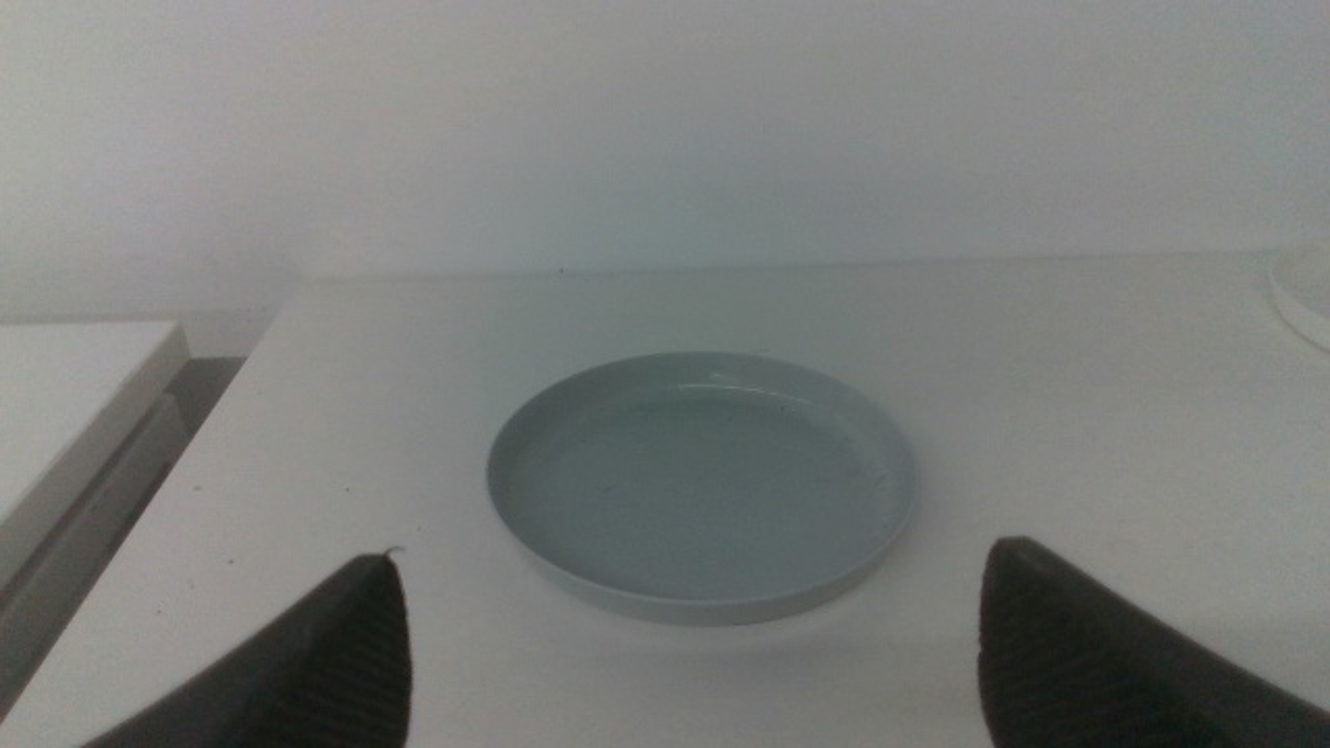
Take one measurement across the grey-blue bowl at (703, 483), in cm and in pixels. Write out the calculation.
Real size ≈ 18.1 cm
Edges: (489, 488), (915, 488)
Size in the image = 915 - 489 = 426 px
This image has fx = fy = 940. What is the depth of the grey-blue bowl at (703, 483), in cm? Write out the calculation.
Depth = focal length * real size / size in the image = 940 * 18.1 / 426 = 39.9 cm
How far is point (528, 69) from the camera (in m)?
0.562
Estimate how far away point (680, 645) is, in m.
0.339
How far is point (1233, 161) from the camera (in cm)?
62.3
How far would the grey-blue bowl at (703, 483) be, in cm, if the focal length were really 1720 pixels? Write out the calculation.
Depth = focal length * real size / size in the image = 1720 * 18.1 / 426 = 73.1 cm
